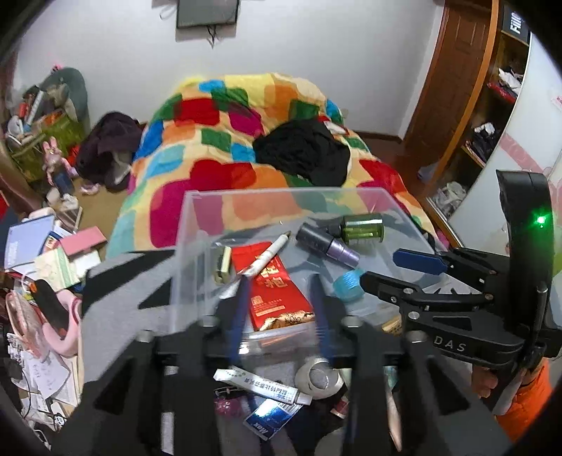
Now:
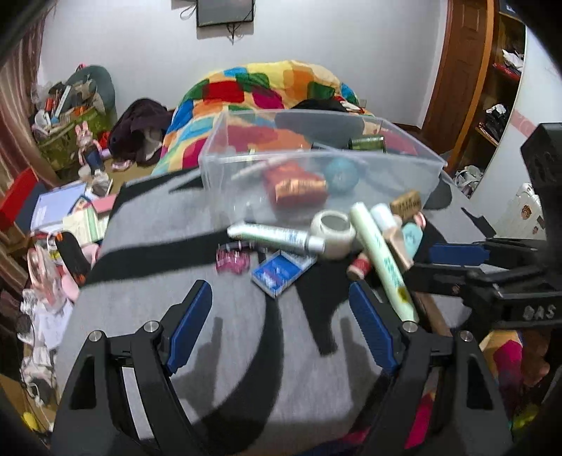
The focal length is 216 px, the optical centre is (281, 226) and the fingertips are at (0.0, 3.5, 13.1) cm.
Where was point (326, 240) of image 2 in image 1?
[313, 397]
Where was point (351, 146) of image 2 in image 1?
[341, 230]
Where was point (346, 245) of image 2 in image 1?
[332, 395]
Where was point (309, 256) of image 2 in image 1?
[297, 404]
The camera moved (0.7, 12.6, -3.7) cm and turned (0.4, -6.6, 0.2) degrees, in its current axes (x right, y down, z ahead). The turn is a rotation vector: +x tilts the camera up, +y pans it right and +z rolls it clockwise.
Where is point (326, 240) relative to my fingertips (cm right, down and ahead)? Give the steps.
In image 1: (313, 397)
Lens distortion: too large to triangulate
Depth ≈ 16.4 cm
Right of the camera = (x − centre x) × depth ÷ focal length = (326 − 281) × 16.4 ÷ 216 = 3.4 cm
Down from the camera = (y − centre y) × depth ÷ focal length = (240 − 226) × 16.4 ÷ 216 = 1.1 cm
From the fingertips = (right, down, depth) − fingertips = (3.4, 1.1, 16.4) − (0.0, 3.5, 13.1) = (3.4, -2.4, 3.3) cm
If I closed now, would that point be between the fingertips? no
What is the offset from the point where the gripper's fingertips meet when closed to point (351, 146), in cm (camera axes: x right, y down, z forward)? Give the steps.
In image 1: (341, 230)
Lens distortion: too large to triangulate
Depth ≈ 29.2 cm
Right of the camera ≈ 10.3 cm
Down from the camera ≈ -11.8 cm
From the fingertips = (right, down, depth) − fingertips = (10.3, -11.8, 29.2) − (0.0, 3.5, 13.1) = (10.3, -15.3, 16.1) cm
If I closed now, would that point be between the fingertips? no
